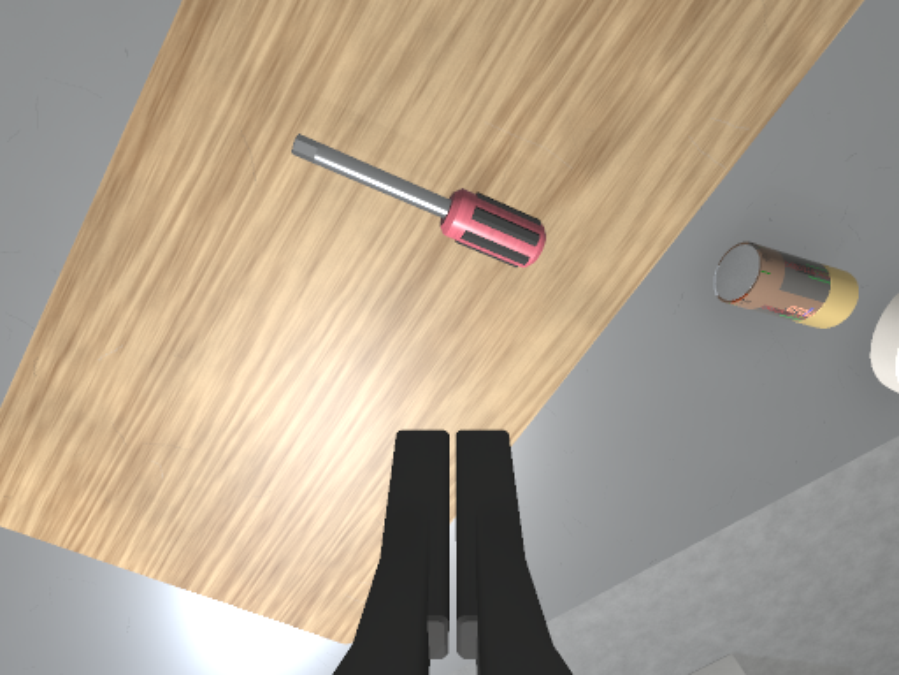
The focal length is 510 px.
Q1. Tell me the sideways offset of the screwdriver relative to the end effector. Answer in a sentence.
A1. My estimate is 0.2 centimeters to the right.

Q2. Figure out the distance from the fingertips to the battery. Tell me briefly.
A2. Roughly 24.1 centimeters.

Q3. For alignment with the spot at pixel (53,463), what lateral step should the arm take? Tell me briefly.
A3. For the spot at pixel (53,463): 21.8 centimeters to the left.

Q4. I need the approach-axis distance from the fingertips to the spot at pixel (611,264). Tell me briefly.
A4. About 18.9 centimeters along the axis.

